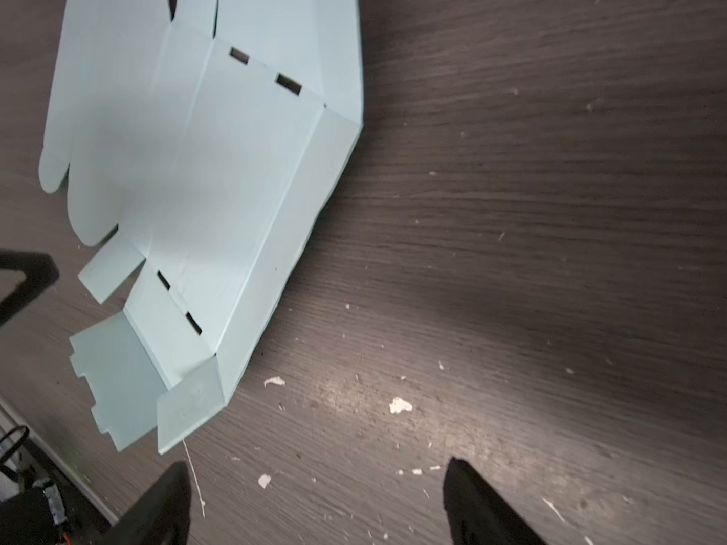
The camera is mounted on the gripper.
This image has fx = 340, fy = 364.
1. Is the gap between the camera and point (x=472, y=542) smaller than 45 millimetres? Return JSON.
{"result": false}
2. Is the gap between the camera and point (x=700, y=445) smaller than 50 millimetres? Return JSON.
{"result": false}
3. Is the gap between the camera and point (x=438, y=212) smaller than 300 millimetres? Return JSON.
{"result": true}
4. Is the gap between the camera and point (x=220, y=530) smaller than 90 millimetres? Return JSON.
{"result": false}
5. Is the gap between the camera and point (x=534, y=93) smaller than 100 millimetres? Return JSON.
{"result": false}
6. Is the gap between the camera and point (x=286, y=144) smaller than 130 millimetres? Return JSON.
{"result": false}
7. Distance of point (x=271, y=376) relative to point (x=700, y=445)? I need it in mm. Return JSON.
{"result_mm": 174}
8. What's the depth to point (x=271, y=376)? I need it in mm. Return JSON.
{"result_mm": 194}
